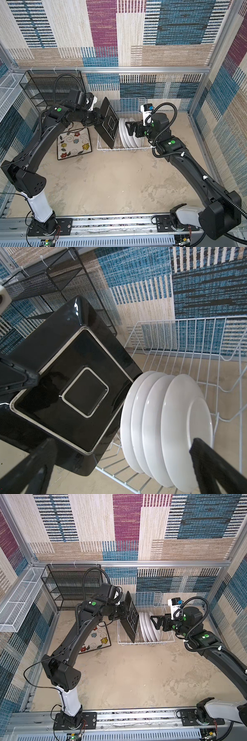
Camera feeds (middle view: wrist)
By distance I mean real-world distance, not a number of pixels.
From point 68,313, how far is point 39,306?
62.7 centimetres

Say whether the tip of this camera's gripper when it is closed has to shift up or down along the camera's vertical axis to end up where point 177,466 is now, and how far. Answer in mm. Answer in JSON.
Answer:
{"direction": "down", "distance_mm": 89}

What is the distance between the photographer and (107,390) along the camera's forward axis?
0.259 metres

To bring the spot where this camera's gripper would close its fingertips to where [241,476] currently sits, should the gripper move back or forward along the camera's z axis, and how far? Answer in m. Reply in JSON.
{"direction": "back", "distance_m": 0.031}

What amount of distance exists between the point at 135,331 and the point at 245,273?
35.3cm

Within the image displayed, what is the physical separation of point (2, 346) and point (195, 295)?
2.573 feet

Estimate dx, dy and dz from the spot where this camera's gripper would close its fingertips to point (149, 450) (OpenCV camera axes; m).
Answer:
(0.041, 0.070, 0.129)

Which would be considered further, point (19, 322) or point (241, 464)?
point (19, 322)

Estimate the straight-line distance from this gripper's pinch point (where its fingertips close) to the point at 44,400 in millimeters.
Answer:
146

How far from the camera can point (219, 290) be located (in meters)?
0.359

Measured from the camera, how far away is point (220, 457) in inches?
2.98

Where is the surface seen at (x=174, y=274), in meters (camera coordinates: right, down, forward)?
(0.139, -0.244, 0.376)

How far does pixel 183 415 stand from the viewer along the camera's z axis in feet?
0.773

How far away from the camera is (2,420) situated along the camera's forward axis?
165 mm

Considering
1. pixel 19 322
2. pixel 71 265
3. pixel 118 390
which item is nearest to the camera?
pixel 118 390

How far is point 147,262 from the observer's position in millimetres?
382

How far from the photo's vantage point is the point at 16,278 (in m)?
0.547

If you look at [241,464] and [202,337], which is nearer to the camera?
[241,464]

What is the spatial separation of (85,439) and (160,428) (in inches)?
4.87

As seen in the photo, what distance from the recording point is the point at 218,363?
0.421 meters

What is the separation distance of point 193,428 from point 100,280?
49.6 cm

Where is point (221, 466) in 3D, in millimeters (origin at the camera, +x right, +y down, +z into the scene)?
(49, 45, 70)

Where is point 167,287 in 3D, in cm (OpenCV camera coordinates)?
(13.0, -22.8, 40.9)

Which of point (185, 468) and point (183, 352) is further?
point (183, 352)

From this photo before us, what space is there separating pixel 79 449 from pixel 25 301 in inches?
29.09

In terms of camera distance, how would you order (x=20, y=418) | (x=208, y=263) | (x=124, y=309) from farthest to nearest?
(x=124, y=309)
(x=208, y=263)
(x=20, y=418)

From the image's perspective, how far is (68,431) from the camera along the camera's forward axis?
213 mm
